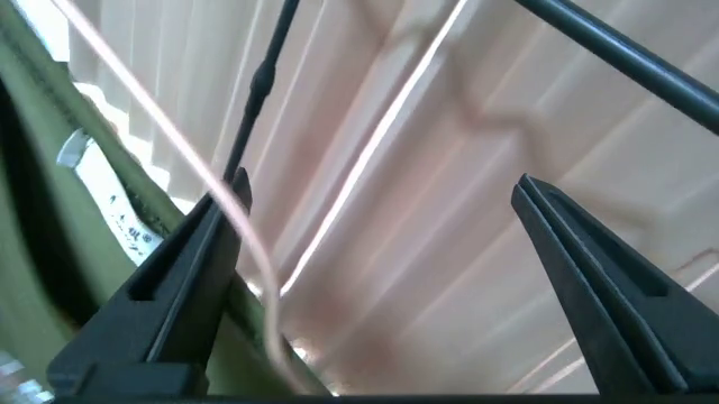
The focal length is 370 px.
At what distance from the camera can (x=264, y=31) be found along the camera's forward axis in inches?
27.95

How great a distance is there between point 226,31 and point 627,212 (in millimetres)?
800

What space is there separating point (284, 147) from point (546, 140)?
0.494 meters

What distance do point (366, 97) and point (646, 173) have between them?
0.407 metres

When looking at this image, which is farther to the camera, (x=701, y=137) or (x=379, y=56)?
(x=379, y=56)

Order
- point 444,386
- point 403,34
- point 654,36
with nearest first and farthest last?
point 654,36
point 403,34
point 444,386

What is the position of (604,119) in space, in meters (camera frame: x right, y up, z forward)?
(0.299, 0.102, 0.436)

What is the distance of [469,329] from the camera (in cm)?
67.3

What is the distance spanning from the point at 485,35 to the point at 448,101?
0.102 metres

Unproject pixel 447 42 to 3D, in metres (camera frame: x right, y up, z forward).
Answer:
(0.130, 0.234, 0.524)

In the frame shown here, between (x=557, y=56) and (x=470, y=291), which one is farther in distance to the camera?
(x=470, y=291)

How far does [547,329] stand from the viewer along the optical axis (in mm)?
589

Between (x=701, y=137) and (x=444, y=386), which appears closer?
(x=701, y=137)

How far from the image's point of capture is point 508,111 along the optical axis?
0.508 metres

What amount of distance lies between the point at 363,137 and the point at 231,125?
1.297ft

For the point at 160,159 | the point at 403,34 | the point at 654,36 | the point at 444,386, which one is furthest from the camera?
the point at 160,159

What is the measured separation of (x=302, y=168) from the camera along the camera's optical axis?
2.494 feet

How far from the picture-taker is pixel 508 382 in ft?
2.191

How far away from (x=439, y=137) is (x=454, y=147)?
28 mm

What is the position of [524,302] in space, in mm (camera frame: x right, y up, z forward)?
(274, -163, 596)

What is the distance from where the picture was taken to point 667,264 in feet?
1.541

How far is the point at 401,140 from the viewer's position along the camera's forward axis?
621 millimetres

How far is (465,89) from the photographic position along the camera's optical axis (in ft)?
1.721
